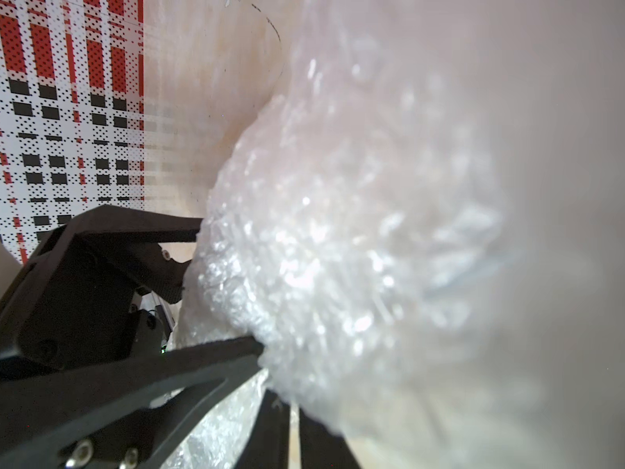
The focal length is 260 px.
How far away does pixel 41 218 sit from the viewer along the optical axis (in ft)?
1.526

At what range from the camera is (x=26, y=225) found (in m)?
0.454

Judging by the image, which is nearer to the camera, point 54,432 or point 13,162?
point 54,432

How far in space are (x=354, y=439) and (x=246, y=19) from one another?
25.3 centimetres

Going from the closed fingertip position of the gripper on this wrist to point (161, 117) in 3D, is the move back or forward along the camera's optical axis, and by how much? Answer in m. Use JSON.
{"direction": "forward", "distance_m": 0.272}

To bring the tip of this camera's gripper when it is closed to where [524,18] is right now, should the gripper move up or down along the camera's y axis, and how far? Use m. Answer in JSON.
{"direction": "up", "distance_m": 0.105}

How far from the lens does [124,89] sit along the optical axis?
1.553 ft

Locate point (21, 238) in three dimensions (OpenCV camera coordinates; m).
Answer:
(-0.563, 0.007, 0.457)

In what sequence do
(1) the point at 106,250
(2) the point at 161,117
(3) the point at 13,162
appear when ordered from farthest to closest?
(3) the point at 13,162
(2) the point at 161,117
(1) the point at 106,250

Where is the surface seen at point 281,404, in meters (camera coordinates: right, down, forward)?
(-0.009, 0.045, 0.074)

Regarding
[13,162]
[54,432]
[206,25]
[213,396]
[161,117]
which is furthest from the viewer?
[13,162]

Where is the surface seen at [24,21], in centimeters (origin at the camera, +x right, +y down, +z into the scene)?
(-44.5, -30.6, 36.2)

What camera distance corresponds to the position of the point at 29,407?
0.068 metres

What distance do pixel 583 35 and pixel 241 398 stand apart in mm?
161

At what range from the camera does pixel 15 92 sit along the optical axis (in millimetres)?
382

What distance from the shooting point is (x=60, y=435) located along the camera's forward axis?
69 millimetres

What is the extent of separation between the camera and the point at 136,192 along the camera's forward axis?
1.825 ft

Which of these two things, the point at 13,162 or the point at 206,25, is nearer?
the point at 206,25

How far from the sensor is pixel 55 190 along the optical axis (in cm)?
46.3

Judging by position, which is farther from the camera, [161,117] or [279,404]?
[161,117]

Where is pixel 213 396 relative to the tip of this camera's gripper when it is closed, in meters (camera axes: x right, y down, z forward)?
(-0.031, 0.008, 0.002)

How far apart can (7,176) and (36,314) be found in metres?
0.554

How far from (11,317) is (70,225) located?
4.6 centimetres

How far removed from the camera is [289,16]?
0.148m

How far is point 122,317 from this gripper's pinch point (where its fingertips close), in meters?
0.101

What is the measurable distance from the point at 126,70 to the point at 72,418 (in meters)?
0.596

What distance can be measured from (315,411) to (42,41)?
631 mm
